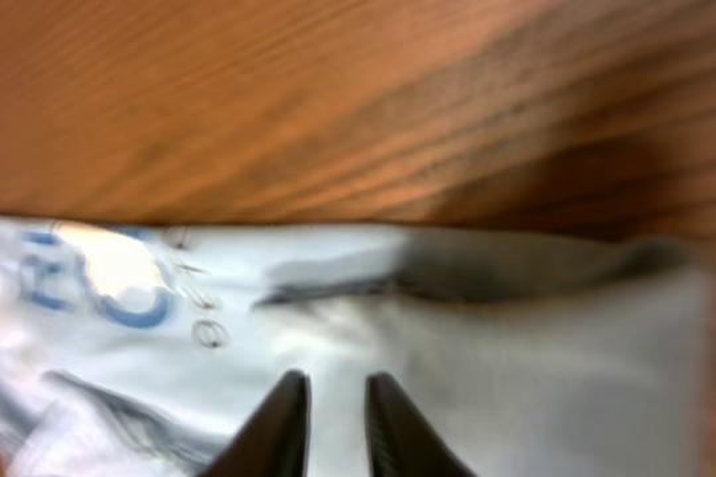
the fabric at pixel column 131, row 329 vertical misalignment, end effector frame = down 5.9cm
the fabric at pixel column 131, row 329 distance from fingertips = 15.6cm
